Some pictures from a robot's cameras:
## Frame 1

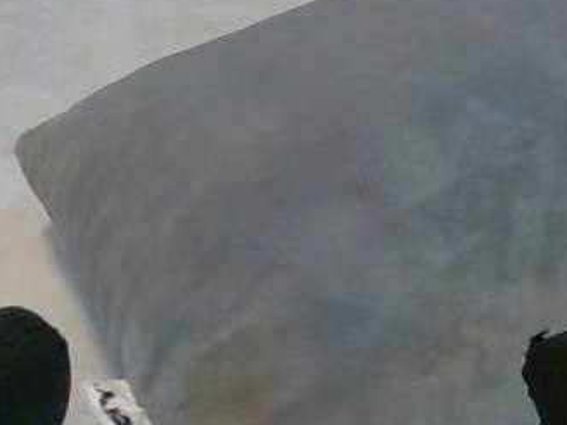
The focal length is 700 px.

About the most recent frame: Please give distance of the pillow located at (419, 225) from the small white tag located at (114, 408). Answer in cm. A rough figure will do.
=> 11
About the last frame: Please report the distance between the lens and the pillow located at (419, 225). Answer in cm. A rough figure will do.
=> 19
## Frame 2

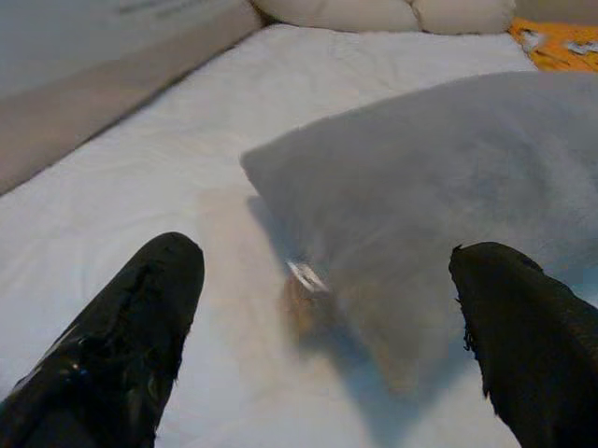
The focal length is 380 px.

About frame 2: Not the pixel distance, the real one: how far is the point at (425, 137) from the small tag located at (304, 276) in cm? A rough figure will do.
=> 12
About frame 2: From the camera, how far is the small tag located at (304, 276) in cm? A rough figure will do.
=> 25
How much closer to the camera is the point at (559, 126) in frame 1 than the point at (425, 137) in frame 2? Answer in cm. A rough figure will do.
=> 4
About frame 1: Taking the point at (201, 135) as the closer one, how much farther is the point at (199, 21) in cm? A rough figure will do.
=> 39
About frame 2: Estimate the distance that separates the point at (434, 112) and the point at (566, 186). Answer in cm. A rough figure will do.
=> 9
